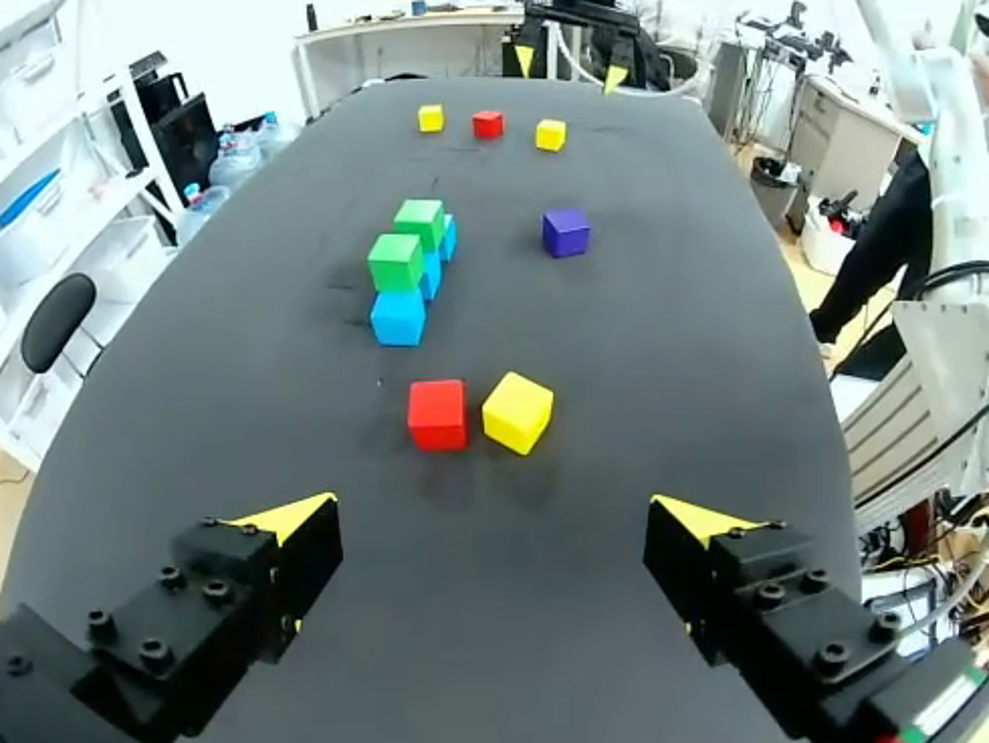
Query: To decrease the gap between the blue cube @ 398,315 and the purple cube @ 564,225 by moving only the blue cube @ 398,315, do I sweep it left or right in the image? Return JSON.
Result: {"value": "right"}
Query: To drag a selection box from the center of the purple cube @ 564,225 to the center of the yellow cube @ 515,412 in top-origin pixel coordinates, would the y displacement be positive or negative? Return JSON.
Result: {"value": "positive"}
